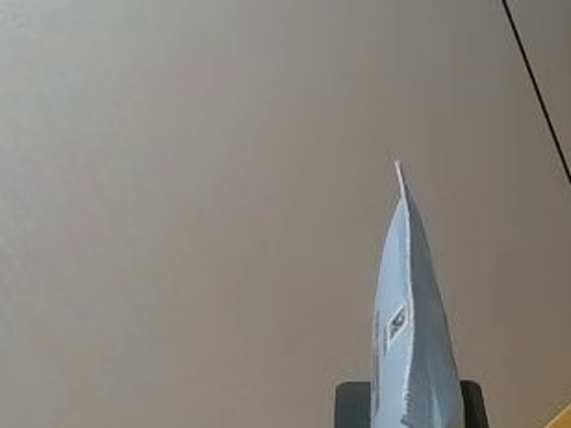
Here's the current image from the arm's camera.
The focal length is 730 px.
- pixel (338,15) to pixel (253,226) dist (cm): 15.8
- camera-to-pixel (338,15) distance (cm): 49.6
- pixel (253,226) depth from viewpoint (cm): 44.7
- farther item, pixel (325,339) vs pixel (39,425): pixel (325,339)
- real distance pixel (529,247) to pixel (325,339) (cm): 19.3
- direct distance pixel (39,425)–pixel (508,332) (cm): 32.5
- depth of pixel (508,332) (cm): 52.6
